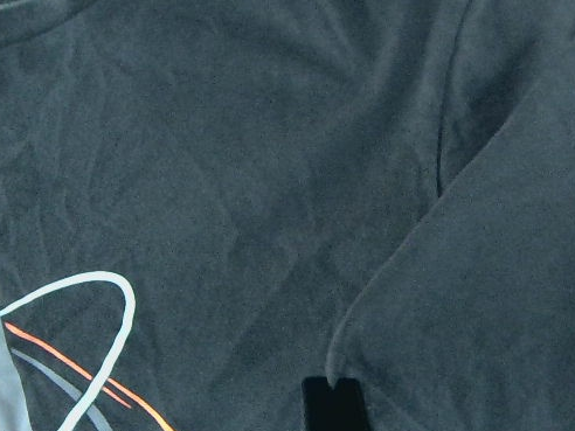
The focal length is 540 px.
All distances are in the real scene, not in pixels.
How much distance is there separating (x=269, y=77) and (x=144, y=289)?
9.4 centimetres

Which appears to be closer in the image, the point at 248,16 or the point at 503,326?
the point at 503,326

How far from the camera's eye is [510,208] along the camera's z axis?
0.192m

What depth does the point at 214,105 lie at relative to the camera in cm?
20.9

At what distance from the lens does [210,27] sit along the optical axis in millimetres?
213

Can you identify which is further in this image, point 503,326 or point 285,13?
point 285,13

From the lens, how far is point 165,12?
0.214 metres

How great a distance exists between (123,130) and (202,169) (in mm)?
36

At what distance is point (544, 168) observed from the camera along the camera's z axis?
0.191 meters

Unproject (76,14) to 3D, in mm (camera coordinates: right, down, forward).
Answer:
(-84, -80, 215)

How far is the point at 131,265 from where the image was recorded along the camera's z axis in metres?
0.205

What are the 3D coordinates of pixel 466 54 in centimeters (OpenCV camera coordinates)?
(6.7, -6.1, 20.2)

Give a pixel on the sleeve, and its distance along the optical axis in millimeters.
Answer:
(521,263), 191 millimeters

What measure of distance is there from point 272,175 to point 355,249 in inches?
1.64

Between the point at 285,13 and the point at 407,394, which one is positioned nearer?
the point at 407,394

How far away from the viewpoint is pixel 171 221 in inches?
8.09

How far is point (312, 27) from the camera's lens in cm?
21.0

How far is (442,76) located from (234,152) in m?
0.083
